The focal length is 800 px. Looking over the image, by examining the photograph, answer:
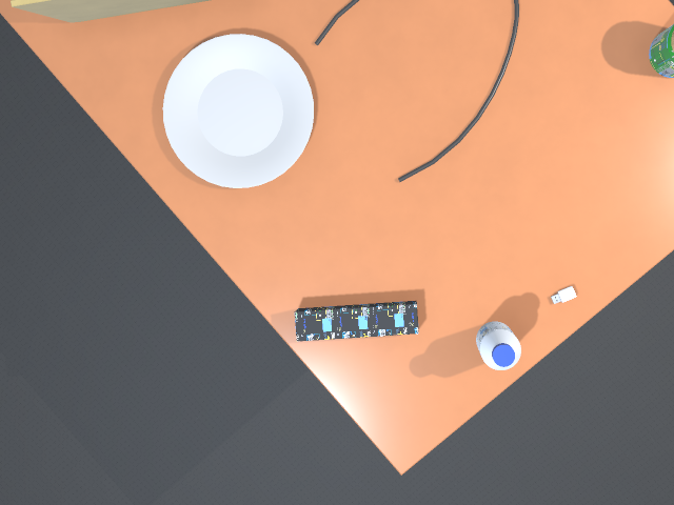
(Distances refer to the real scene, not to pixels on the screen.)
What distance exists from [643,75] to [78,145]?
141.2cm

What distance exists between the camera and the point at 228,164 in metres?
1.21

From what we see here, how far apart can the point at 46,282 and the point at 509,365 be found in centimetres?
139.8

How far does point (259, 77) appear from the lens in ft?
3.94

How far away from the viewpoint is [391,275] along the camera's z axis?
1202 millimetres

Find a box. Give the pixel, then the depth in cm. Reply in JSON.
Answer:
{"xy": [356, 321], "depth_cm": 117.2}

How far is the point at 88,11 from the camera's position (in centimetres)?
114.4

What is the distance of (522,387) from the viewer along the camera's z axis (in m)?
1.96

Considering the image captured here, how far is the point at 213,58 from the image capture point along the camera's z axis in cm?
119.8

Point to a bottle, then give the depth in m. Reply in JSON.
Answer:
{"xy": [498, 345], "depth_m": 1.068}

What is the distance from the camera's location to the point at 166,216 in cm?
202.7

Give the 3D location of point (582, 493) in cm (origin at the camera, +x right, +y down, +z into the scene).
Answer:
(60.8, 59.8, 196.3)

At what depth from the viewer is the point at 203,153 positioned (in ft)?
3.97

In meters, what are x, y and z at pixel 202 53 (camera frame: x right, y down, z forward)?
(-0.199, -0.296, 1.195)

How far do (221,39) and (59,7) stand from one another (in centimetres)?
22.6

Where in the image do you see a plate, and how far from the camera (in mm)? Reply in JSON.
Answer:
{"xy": [238, 110], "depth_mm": 1207}

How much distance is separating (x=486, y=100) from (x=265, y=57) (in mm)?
331

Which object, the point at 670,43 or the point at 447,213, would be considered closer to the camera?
the point at 670,43
